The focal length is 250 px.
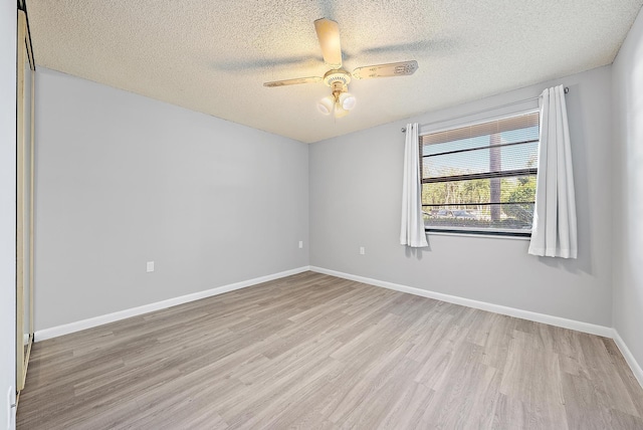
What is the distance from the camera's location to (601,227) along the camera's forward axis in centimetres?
234

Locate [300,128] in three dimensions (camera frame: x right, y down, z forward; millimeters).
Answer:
(-325, -1370, 4012)

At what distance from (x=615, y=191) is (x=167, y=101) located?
4616mm

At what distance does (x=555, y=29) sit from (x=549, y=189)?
139 cm

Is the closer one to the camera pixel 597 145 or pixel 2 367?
pixel 2 367

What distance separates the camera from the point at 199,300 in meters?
3.27

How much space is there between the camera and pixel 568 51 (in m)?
2.10

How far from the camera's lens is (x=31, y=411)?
1.47 m

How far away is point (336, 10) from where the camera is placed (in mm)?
1666

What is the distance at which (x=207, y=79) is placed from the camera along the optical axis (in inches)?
99.9

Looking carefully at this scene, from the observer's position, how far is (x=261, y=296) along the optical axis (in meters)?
3.43

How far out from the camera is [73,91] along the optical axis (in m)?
2.46

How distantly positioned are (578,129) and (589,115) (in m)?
0.14

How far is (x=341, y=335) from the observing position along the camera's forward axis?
240 cm

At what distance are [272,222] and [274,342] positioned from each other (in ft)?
7.55

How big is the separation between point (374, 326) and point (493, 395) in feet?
3.67

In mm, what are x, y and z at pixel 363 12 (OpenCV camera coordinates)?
(276, -1340, 1685)

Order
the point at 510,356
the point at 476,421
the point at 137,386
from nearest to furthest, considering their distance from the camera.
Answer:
the point at 476,421, the point at 137,386, the point at 510,356

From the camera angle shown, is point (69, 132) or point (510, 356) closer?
point (510, 356)

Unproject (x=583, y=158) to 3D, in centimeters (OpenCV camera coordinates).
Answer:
(248, -54, 241)

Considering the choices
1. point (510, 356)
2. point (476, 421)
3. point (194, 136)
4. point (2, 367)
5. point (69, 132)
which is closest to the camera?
point (2, 367)

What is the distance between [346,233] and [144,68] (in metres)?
3.32

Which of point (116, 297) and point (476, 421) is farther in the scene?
point (116, 297)
